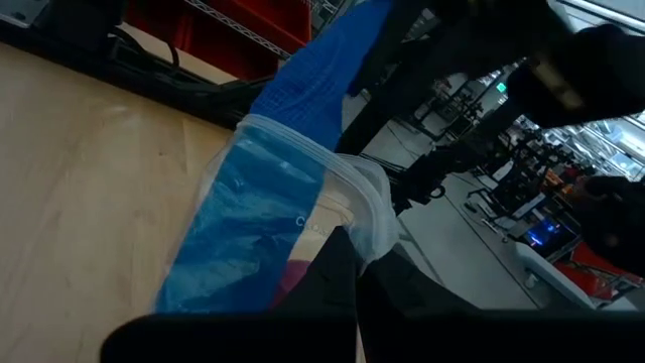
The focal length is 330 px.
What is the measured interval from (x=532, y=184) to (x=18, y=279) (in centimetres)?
485.0

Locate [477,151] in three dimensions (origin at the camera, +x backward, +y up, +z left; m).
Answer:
(-0.631, 0.063, -0.296)

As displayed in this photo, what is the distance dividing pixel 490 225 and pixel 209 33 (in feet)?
13.564

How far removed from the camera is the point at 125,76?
0.338m

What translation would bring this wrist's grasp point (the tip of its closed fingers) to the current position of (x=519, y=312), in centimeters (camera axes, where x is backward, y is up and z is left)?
(7.4, 0.5, -1.2)

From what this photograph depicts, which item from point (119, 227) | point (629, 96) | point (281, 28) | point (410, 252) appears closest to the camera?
point (629, 96)

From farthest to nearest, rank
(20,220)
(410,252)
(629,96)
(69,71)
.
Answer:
1. (410,252)
2. (69,71)
3. (20,220)
4. (629,96)

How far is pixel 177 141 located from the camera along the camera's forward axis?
340 mm

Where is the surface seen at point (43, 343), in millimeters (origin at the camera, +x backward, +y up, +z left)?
(-158, -78, 138)

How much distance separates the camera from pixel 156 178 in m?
0.285

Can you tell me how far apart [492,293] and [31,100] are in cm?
327.8

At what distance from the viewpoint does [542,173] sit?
4.033 meters

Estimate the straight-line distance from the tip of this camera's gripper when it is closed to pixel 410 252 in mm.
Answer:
2541

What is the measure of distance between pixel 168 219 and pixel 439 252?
285.8cm

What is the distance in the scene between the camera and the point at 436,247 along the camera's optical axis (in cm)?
287.5

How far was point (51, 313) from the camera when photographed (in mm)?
169

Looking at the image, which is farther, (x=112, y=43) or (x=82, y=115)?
(x=112, y=43)

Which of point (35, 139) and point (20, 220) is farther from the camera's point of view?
point (35, 139)

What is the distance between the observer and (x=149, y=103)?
13.96 inches

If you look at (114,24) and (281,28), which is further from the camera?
(281,28)

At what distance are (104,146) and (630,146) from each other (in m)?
4.613

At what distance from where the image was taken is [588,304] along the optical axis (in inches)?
32.02

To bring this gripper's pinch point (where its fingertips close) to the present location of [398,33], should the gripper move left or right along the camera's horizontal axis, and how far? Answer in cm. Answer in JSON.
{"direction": "right", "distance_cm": 2.4}

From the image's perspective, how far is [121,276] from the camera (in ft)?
0.674

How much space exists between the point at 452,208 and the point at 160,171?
13.933 feet

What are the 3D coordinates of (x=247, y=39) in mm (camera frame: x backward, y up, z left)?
(-1735, 771, 413)

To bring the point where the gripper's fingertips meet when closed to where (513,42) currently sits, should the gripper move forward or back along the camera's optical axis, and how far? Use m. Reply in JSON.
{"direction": "forward", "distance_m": 0.051}
